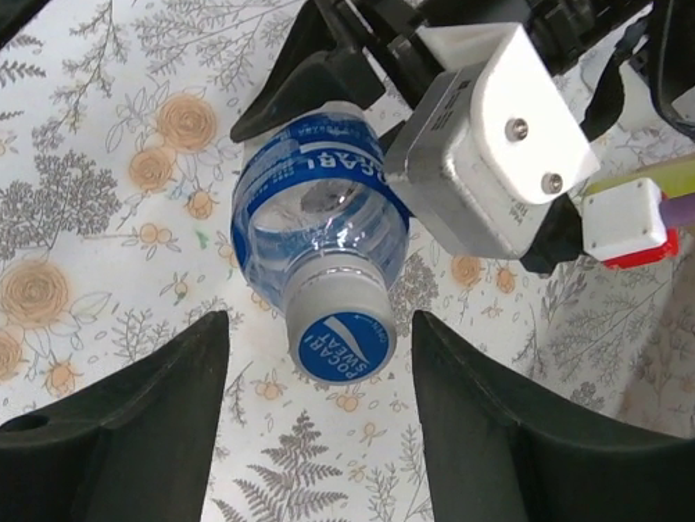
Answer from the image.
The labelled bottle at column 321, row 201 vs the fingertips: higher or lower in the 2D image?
Higher.
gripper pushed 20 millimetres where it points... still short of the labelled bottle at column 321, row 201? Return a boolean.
True
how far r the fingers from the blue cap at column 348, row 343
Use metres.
0.011 metres.
